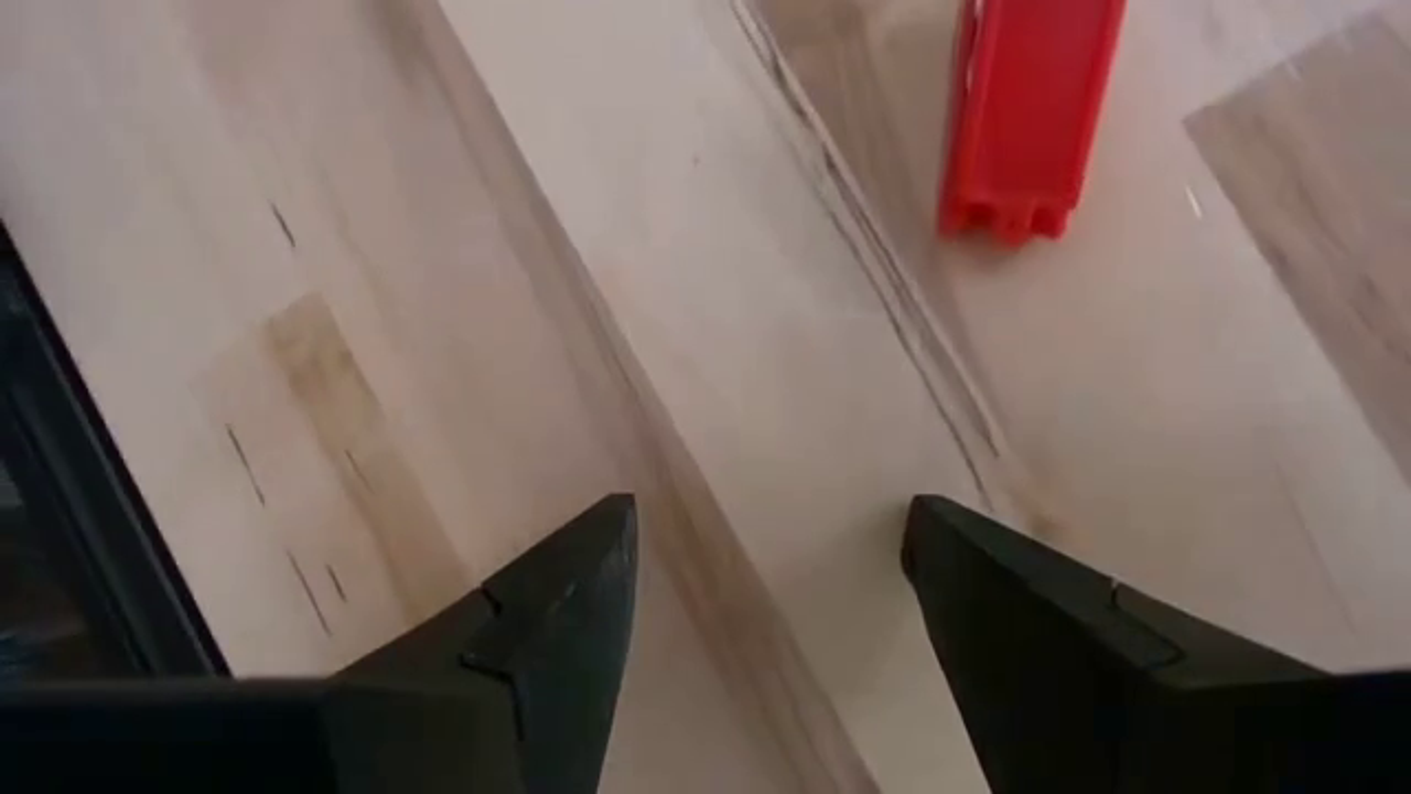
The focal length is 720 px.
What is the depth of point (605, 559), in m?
0.085
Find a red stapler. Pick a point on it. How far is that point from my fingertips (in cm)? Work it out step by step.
Where the fingertips would meet: at (789, 521), depth ~ 10.9 cm
Red stapler: at (1030, 106), depth ~ 9.1 cm
Forward = object depth - fingertip depth = 9.1 - 10.9 = -1.8 cm
Right of the fingertips ~ 2.9 cm
Down from the fingertips ~ -5.6 cm
Straight-line distance = sqrt(forward**2 + right**2 + down**2) = sqrt((-1.8)**2 + 2.9**2 + (-5.6)**2) = 6.6 cm
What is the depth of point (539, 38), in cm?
10.8
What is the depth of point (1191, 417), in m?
0.094
